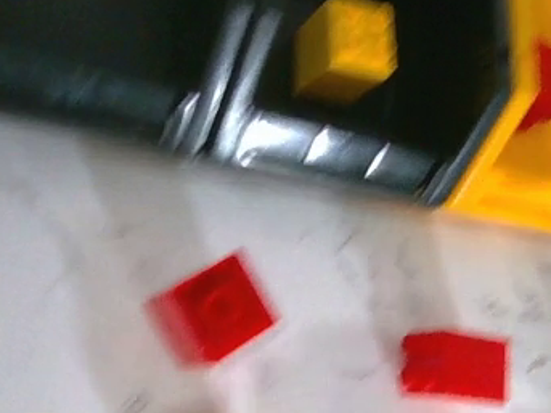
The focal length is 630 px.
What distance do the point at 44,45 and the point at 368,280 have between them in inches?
7.09

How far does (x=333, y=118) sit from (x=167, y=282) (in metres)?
0.120

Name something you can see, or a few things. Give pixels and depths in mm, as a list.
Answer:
- red lego [548,82]: 354 mm
- yellow lego [346,45]: 283 mm

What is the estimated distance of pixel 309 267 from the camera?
0.974ft

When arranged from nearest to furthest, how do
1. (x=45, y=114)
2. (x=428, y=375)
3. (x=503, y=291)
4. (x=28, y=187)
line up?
1. (x=45, y=114)
2. (x=28, y=187)
3. (x=428, y=375)
4. (x=503, y=291)

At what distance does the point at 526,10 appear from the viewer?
0.938 ft

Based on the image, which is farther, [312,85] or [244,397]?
[312,85]

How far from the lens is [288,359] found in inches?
11.03

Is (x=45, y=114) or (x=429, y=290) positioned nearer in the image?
(x=45, y=114)

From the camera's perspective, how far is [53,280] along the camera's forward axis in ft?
0.809

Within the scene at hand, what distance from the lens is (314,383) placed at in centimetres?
28.3

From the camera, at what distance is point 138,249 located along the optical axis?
10.41 inches

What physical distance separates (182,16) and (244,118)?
67mm

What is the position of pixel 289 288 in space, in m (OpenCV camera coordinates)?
(0.007, 0.038, 0.290)

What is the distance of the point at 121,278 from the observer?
0.847ft

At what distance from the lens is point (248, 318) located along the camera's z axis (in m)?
0.235

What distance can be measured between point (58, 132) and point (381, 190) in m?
0.142

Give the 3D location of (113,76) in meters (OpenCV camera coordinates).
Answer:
(-0.058, -0.047, 0.232)
